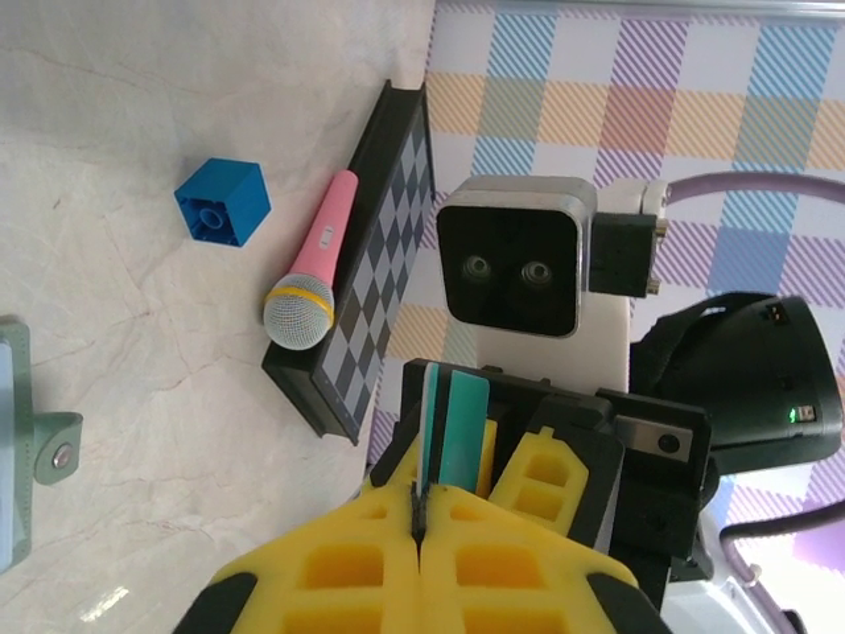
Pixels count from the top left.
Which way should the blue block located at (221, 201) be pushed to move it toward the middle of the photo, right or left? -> Right.
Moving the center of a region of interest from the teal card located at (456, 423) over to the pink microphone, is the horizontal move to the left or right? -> Left.
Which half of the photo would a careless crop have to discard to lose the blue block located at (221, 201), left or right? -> Left.
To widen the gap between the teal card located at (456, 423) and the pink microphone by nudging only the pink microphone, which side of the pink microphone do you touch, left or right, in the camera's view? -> Right.
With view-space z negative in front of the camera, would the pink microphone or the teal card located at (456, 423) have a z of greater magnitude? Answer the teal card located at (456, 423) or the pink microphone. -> The pink microphone.
